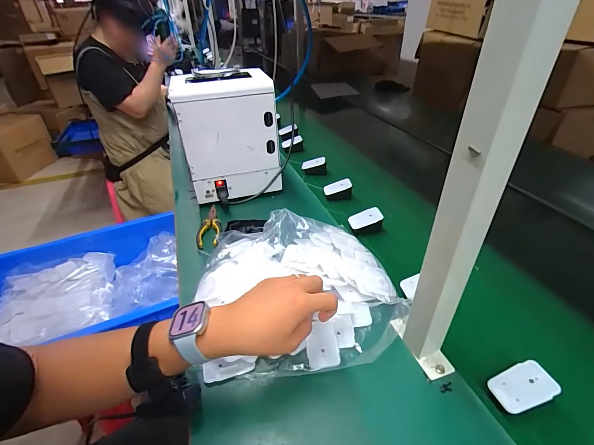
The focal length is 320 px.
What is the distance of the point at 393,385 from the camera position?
1.364 feet

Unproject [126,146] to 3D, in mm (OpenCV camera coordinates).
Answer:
(-746, -334, 1391)

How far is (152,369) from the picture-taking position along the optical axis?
0.351 meters

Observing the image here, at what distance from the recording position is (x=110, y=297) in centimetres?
77.0

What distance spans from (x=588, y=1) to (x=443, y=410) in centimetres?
138.1

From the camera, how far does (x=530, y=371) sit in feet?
1.294

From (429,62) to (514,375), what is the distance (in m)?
2.028

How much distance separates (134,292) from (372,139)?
218.9cm

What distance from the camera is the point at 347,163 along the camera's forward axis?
103.8 centimetres

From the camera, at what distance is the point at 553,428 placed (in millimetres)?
386

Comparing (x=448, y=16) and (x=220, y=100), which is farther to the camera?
(x=448, y=16)

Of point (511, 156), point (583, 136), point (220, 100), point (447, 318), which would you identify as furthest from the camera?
point (583, 136)

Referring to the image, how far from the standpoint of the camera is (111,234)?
37.52 inches

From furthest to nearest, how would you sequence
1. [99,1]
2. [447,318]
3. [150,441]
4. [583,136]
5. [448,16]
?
1. [448,16]
2. [583,136]
3. [99,1]
4. [150,441]
5. [447,318]

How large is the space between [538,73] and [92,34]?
157.1 cm

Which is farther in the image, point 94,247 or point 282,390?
point 94,247

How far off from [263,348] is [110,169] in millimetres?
1443

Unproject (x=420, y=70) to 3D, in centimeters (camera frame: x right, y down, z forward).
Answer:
(78.7, -97.2, 203.8)

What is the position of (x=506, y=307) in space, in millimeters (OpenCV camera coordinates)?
(345, 140, 526)

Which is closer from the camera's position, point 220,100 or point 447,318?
point 447,318

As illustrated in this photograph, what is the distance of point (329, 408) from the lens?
0.400m

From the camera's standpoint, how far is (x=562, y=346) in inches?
18.62

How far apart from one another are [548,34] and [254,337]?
0.366 m
